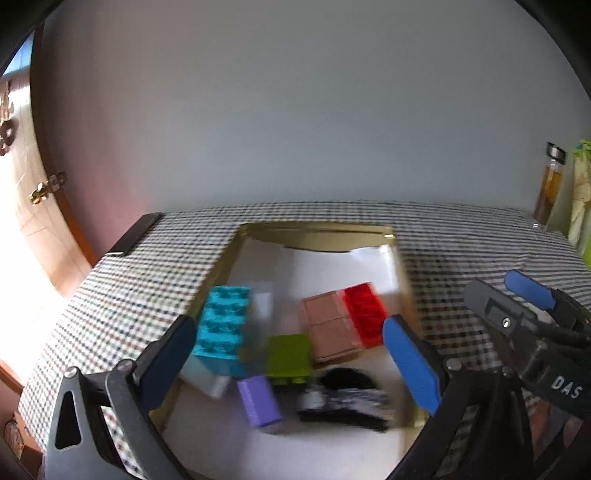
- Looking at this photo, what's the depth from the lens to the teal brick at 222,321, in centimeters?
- about 14.4 centimeters
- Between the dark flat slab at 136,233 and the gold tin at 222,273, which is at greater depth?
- the dark flat slab
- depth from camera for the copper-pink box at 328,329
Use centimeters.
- about 18.4 centimeters
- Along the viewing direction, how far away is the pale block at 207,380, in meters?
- about 0.145 meters
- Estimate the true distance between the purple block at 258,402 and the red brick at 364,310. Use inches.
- about 4.7 inches
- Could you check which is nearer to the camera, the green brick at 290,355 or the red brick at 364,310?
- the green brick
